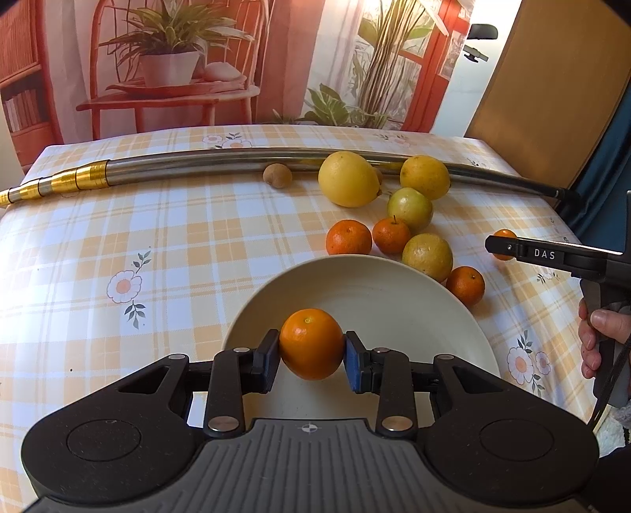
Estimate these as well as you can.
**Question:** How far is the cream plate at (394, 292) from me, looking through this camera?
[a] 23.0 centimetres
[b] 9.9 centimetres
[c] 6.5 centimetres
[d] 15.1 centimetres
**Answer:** [a] 23.0 centimetres

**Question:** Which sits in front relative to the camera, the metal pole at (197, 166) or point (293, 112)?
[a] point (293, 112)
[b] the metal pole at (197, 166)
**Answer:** [b] the metal pole at (197, 166)

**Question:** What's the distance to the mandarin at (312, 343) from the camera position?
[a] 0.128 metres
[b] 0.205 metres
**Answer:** [a] 0.128 metres

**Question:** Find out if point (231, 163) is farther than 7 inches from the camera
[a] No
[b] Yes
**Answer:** [b] Yes

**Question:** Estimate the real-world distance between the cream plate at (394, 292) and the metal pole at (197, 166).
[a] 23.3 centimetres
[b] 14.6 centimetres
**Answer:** [a] 23.3 centimetres

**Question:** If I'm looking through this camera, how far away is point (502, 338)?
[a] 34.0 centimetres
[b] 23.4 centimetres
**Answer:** [b] 23.4 centimetres

